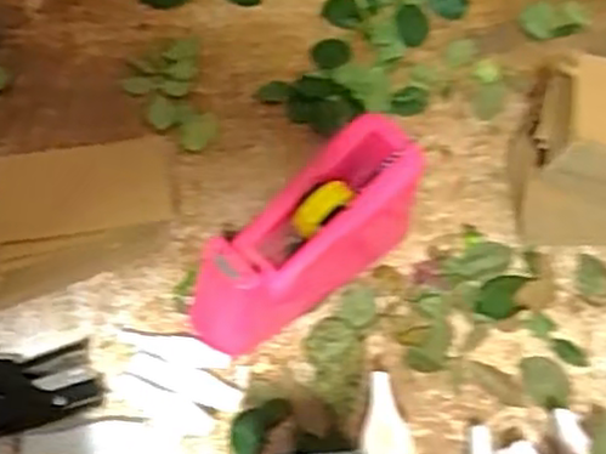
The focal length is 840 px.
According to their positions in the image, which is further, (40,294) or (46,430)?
(40,294)

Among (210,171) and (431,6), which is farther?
(431,6)

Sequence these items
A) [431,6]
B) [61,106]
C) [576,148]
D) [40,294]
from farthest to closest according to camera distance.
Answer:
[431,6], [61,106], [40,294], [576,148]

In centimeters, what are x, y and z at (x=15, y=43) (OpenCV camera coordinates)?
(-26.5, -16.9, 77.7)

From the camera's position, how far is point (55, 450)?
0.603m

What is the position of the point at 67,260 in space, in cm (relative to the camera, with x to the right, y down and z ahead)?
(-18.6, 2.6, 66.3)

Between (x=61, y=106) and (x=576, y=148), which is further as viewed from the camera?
(x=61, y=106)

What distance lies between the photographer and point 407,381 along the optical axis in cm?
65.8

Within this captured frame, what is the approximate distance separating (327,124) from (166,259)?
191 millimetres

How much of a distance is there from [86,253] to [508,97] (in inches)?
16.14

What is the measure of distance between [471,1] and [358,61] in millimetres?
141

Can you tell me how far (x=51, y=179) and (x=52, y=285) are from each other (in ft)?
0.279

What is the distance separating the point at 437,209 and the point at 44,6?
415mm

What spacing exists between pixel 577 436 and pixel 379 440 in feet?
0.514

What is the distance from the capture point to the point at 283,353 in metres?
0.661

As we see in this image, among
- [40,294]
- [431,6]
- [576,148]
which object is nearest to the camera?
[576,148]

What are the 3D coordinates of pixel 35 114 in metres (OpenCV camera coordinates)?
(-0.236, -0.099, 0.742)

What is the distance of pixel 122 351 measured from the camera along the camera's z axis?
0.648m

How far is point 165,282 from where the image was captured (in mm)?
685

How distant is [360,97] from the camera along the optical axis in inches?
30.30

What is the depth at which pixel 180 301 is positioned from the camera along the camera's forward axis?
0.672 metres

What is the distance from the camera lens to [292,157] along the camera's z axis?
737 millimetres

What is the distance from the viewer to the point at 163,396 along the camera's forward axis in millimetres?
628
